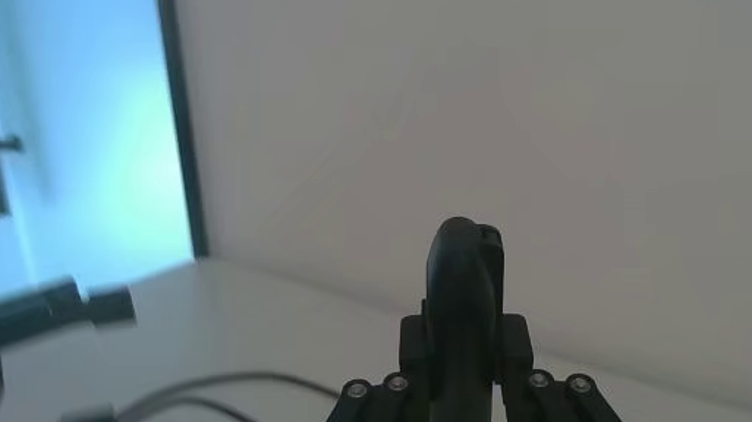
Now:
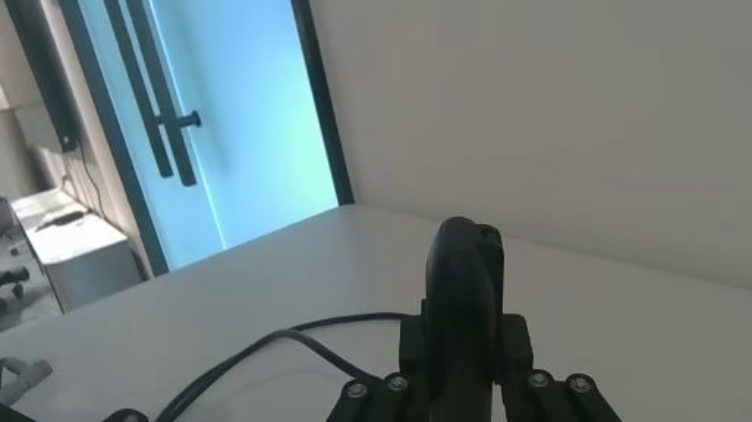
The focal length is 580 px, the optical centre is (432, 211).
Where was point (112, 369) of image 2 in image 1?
out of view
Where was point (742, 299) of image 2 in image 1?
hidden
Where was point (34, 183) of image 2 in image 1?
out of view
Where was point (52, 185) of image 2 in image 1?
out of view
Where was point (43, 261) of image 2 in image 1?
out of view
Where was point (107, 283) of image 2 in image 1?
out of view
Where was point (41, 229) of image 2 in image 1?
out of view
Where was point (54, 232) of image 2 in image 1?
out of view
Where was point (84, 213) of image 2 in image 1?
out of view
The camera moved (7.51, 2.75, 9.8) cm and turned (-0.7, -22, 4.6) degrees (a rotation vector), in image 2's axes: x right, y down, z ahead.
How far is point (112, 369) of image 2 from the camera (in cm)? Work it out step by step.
Match in image 1: out of view, so can't triangulate
Depth by eye ≈ 48.4 cm
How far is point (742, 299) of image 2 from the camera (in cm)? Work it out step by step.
Match in image 1: hidden, so can't triangulate
Depth by eye ≈ 43.2 cm
